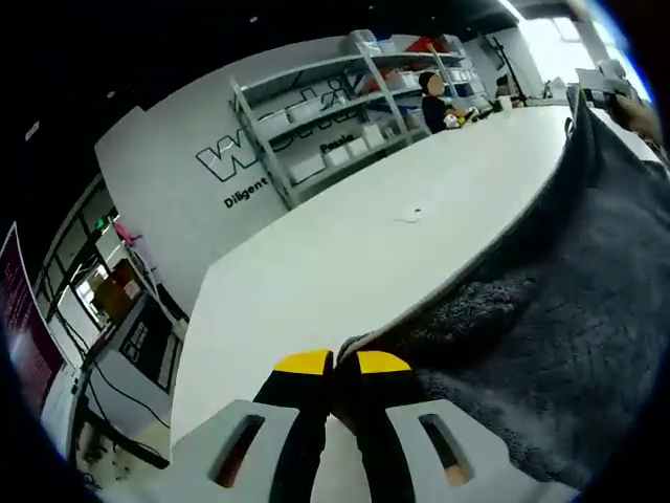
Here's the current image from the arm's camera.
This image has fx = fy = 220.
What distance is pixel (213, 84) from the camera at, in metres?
Its depth is about 1.70 metres.
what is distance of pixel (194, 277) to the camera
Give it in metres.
I'd estimate 2.03 metres.
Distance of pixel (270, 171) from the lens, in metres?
It's roughly 2.25 metres from the lens.
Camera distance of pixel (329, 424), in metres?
It's 0.12 metres away.
